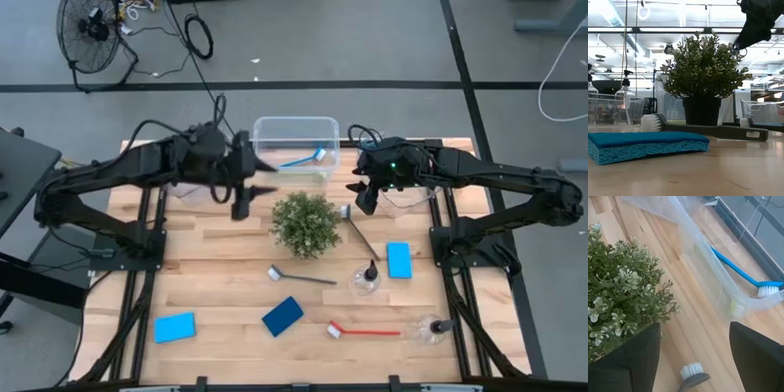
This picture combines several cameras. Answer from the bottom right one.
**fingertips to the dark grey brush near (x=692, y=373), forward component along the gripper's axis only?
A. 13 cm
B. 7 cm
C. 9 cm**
A

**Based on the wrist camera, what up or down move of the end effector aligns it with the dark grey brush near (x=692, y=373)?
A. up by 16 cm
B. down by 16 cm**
B

